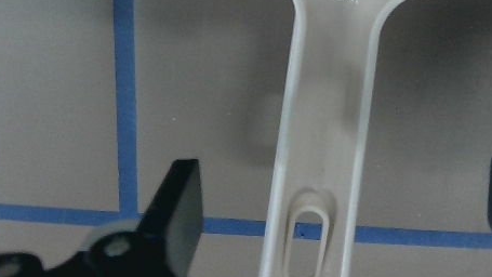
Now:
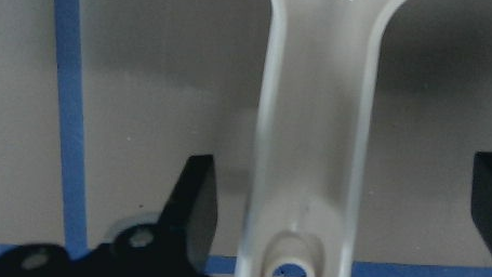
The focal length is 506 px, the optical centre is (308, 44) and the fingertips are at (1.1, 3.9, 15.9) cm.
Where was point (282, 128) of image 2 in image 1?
[303, 106]
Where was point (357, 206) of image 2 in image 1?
[359, 183]
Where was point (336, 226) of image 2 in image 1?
[345, 191]
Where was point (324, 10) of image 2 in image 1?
[336, 11]
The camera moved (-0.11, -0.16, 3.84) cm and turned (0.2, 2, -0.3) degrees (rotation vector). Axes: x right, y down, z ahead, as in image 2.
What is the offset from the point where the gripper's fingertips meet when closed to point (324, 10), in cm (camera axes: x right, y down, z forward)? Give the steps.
Same point in image 1: (336, 11)
Lens distortion: small
Without the rotation = (336, 11) rotated by (-0.2, -2, 0.3) degrees = (318, 13)
Disparity in x = 318 - 324 = -6 px, too small to triangulate
Depth ≈ 14.6 cm
Right of the camera = (x - centre x) · depth / focal length = (324 - 308) · 14.6 / 506 = 0.5 cm
Down from the camera = (y - centre y) · depth / focal length = (10 - 44) · 14.6 / 506 = -1.0 cm
Offset = (right, down, depth) - fingertips = (0.5, -1.0, 14.6) - (1.1, 3.9, 15.9) = (-0.6, -4.9, -1.3) cm
Between the fingers? no
